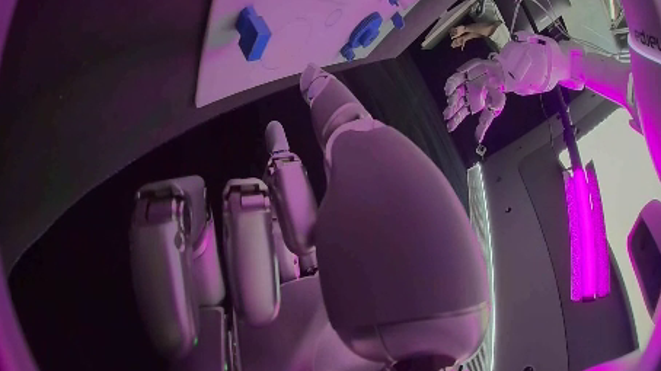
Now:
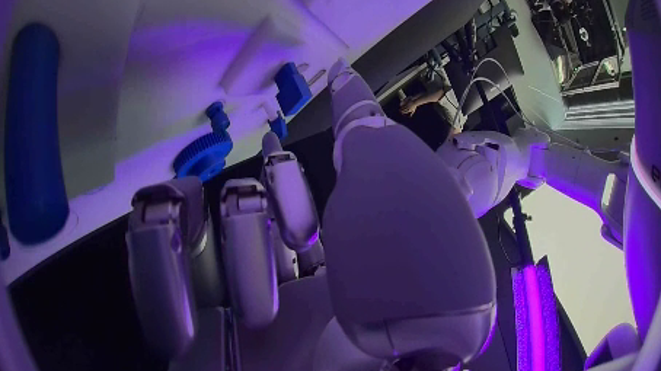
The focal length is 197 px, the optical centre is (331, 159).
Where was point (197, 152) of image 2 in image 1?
[371, 20]
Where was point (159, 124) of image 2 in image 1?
out of view
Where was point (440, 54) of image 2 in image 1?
out of view
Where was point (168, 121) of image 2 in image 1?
out of view
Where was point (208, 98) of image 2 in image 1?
out of view
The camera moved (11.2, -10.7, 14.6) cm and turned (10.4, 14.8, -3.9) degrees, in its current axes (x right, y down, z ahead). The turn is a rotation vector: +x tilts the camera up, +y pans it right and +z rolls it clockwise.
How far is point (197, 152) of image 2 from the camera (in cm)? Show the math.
In image 1: (371, 20)
Lens distortion: too large to triangulate
Depth by eye ≈ 14.6 cm
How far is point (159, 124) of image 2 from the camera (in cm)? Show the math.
In image 1: out of view, so can't triangulate
Depth by eye ≈ 9.3 cm
